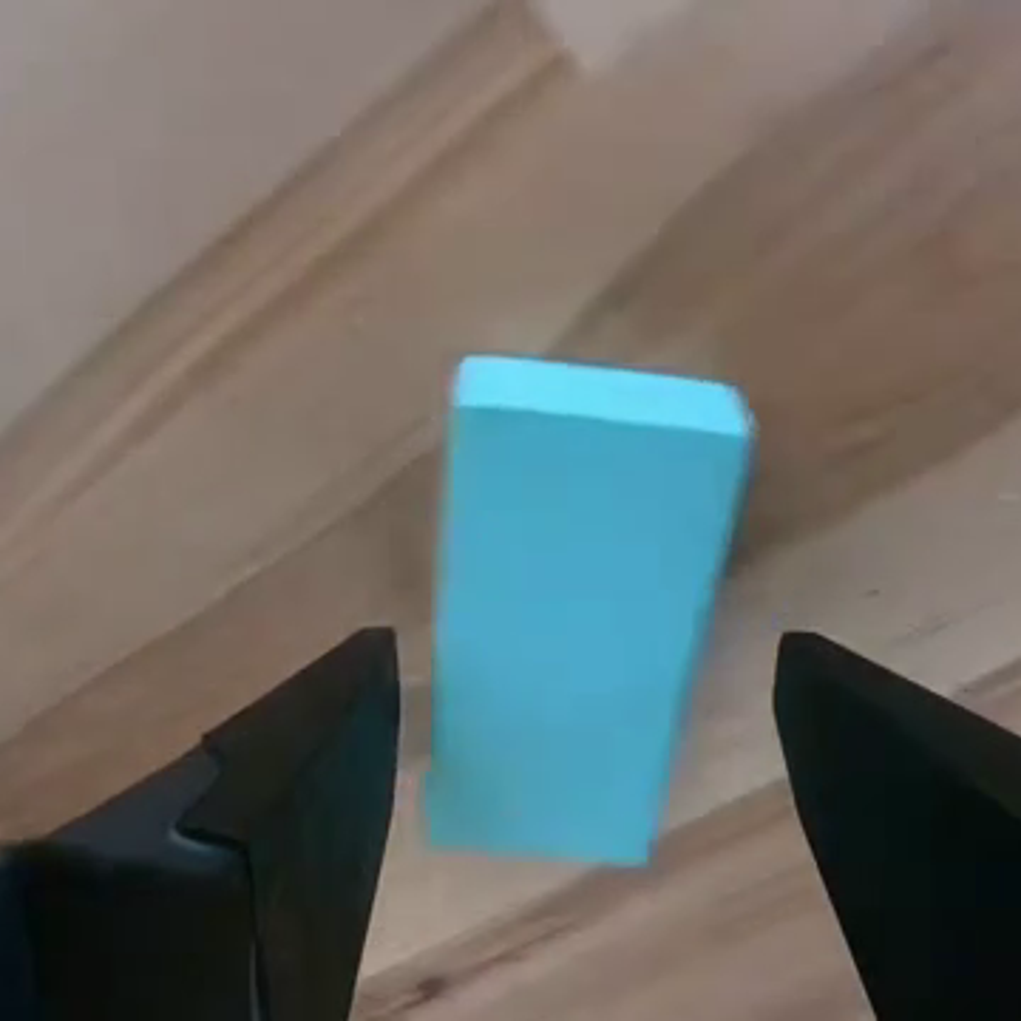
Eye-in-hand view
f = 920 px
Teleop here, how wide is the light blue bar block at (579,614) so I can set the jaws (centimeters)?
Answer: Roughly 3.0 centimeters.
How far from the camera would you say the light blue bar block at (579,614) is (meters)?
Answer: It's 0.100 meters away.
